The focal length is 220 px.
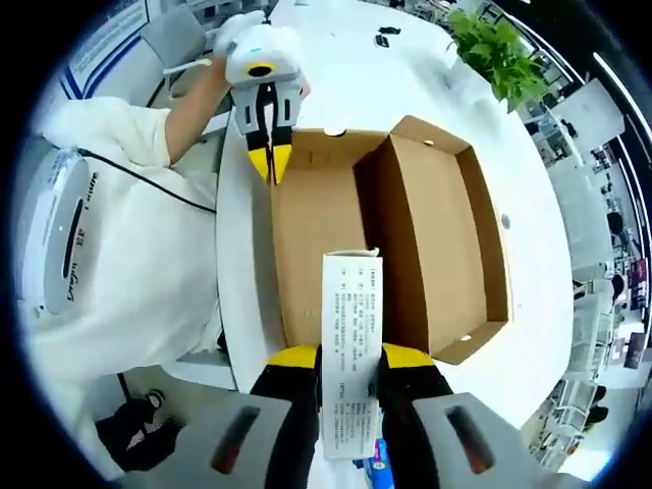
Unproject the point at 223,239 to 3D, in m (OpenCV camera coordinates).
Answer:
(-0.170, -0.012, 0.272)

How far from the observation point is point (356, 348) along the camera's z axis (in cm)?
8.9

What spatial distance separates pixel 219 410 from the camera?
0.043 metres

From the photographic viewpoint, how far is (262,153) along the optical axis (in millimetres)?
213

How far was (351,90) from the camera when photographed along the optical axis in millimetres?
384

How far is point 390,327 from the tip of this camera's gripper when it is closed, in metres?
0.181

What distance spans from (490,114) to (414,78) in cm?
35.8

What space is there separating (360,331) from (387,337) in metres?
0.234

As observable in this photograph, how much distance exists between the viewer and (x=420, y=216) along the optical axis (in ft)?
0.803

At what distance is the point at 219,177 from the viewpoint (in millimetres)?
286

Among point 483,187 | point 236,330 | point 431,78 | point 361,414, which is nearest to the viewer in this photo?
point 361,414

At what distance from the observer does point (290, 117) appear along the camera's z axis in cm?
20.3

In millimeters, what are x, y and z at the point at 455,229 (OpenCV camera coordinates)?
(159, -26, 274)

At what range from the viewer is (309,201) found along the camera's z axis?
31.0 centimetres

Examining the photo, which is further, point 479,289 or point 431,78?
point 431,78

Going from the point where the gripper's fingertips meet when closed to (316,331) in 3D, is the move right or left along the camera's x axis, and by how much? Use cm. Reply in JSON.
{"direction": "left", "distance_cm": 4.8}

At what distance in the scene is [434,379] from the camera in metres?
0.067

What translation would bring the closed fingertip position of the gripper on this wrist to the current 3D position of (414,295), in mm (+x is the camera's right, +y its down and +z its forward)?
(73, 1, 114)

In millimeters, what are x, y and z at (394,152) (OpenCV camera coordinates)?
(68, -127, 258)

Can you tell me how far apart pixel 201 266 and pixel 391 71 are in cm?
65.3

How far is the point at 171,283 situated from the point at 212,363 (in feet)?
0.591

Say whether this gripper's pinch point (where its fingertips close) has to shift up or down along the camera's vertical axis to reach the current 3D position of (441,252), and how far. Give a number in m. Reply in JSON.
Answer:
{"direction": "up", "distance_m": 0.051}

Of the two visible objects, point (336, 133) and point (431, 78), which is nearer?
point (336, 133)

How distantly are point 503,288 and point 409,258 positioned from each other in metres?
0.180

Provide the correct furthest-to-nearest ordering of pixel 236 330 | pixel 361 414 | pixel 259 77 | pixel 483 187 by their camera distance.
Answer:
pixel 483 187 > pixel 236 330 > pixel 259 77 > pixel 361 414

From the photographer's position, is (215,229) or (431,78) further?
(431,78)

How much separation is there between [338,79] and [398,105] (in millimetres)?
153
